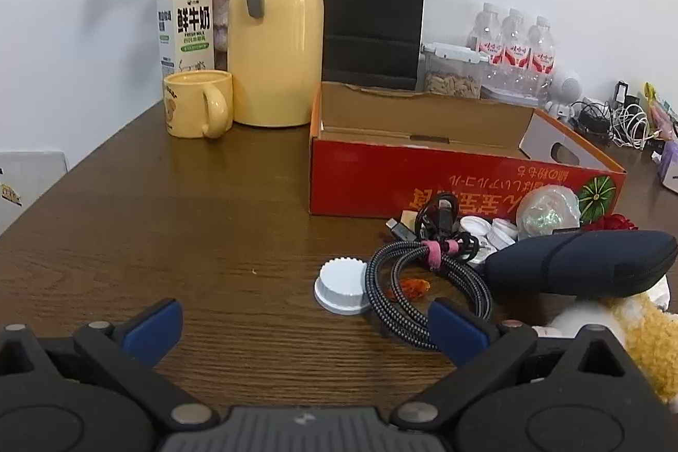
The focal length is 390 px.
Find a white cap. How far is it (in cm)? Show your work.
Pixel: (341, 281)
Opposite edges: (314, 288), (364, 285)
Size in pixels = sqrt((364 - 314)^2 + (288 - 285)^2) = 50 px
Physical size ≈ 3.2 cm
Distance from the camera = focal length * physical size / size in pixels = 390 * 3.2 / 50 = 25.0 cm
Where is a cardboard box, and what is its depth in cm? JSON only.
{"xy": [384, 149], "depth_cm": 30.0}
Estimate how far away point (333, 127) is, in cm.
52.8
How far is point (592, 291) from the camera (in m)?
0.16
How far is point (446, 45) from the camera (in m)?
0.65
